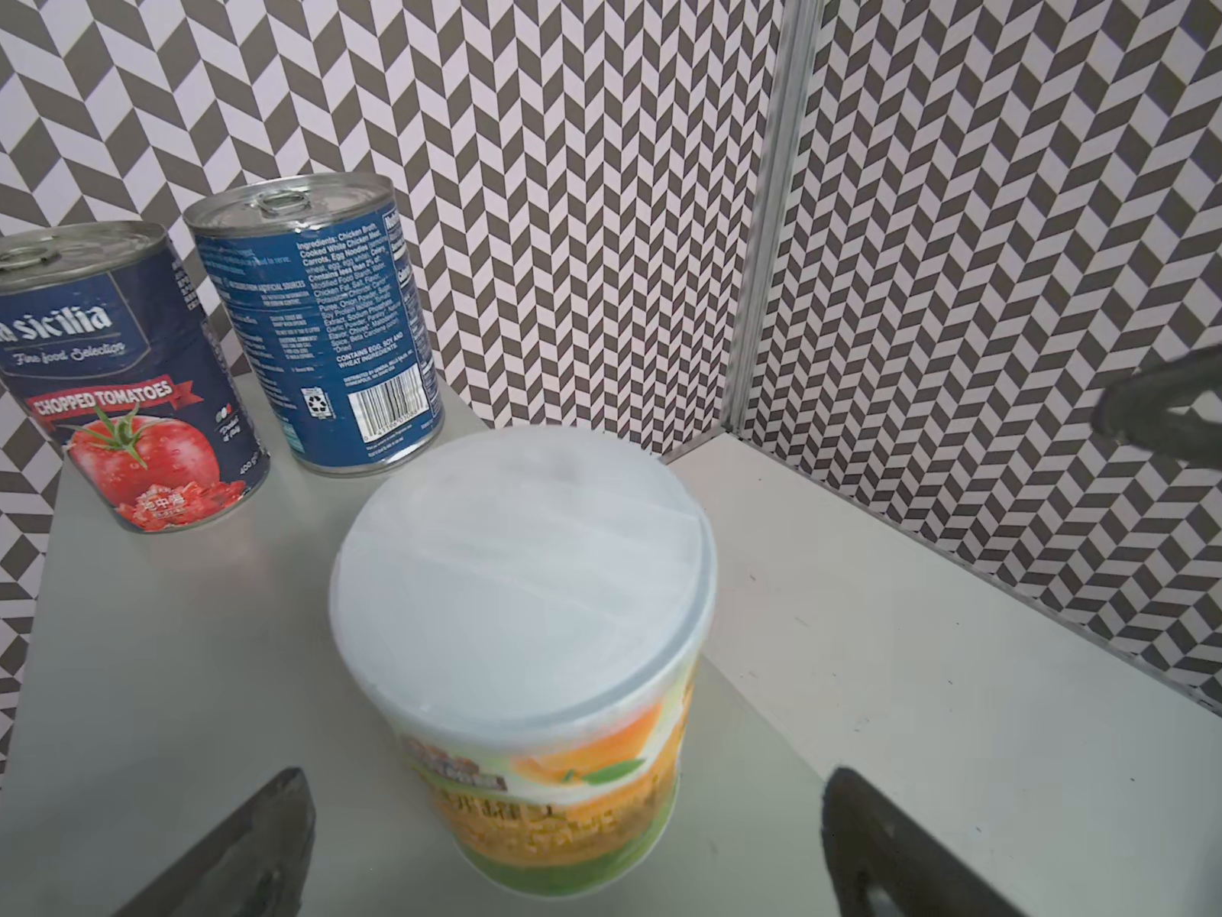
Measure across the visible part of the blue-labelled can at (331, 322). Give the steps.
True span ≈ 8.0 cm
Endpoints: (243, 344), (419, 302)
Span in pixels = √((419 - 243)² + (344 - 302)²) = 181 px
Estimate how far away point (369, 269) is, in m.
0.216
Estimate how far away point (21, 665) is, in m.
0.457
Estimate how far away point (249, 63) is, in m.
0.361
